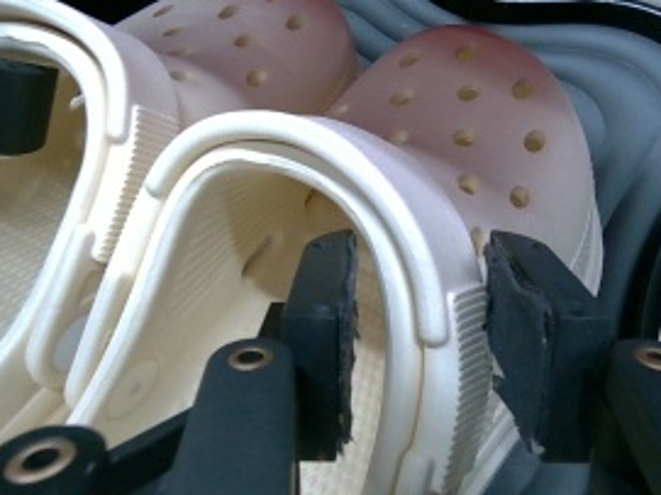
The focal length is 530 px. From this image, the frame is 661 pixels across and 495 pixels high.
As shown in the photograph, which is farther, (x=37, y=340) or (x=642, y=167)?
(x=642, y=167)

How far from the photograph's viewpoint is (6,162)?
6.97 inches

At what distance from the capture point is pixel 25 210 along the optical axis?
0.18 metres

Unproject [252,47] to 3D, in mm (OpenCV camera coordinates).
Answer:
(-27, -70, 186)

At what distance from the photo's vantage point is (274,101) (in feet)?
0.59

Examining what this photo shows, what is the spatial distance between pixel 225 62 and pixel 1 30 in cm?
6.7

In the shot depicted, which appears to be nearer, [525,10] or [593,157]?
[593,157]

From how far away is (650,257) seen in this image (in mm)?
202

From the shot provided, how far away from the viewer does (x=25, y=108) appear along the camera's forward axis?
0.440ft

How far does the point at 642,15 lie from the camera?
24.9 centimetres

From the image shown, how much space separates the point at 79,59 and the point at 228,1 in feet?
0.30

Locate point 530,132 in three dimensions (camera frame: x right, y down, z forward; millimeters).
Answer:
(62, -35, 158)

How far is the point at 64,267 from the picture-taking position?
124 millimetres

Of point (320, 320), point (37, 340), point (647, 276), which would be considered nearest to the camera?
point (320, 320)

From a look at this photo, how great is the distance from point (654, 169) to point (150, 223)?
21.6 centimetres

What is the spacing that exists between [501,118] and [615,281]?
0.09 meters

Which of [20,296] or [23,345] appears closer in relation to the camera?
[23,345]

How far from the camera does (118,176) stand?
0.11 metres

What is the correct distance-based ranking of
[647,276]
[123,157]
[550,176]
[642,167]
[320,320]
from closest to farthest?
[320,320], [123,157], [550,176], [647,276], [642,167]

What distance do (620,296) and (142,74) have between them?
182mm

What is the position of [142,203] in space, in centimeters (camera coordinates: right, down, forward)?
(-3.5, -0.8, 10.3)

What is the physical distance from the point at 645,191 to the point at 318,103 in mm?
146

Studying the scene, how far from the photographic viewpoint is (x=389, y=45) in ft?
0.90
